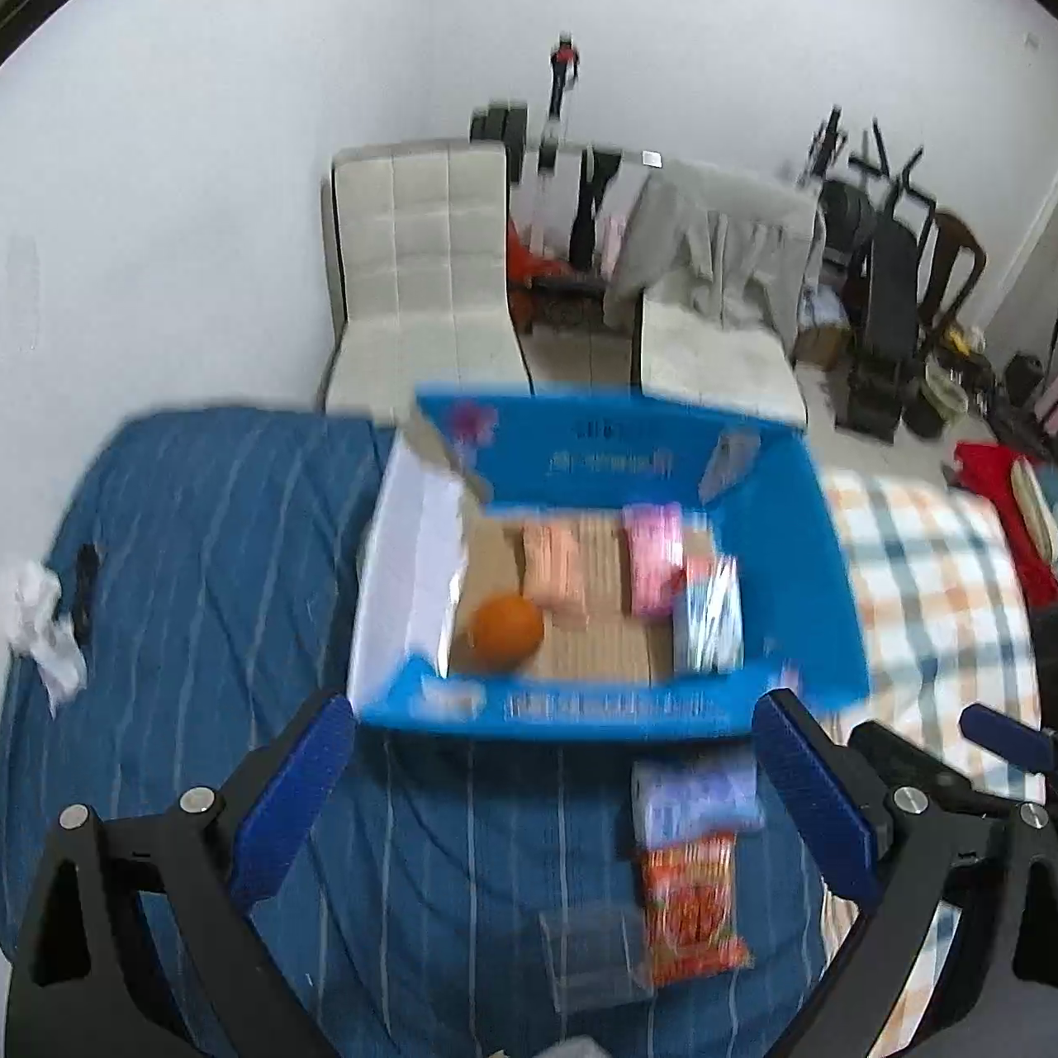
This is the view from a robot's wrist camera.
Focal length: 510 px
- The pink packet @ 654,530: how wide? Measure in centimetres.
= 4.4
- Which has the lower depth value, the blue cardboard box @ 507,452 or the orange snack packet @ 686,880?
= orange snack packet
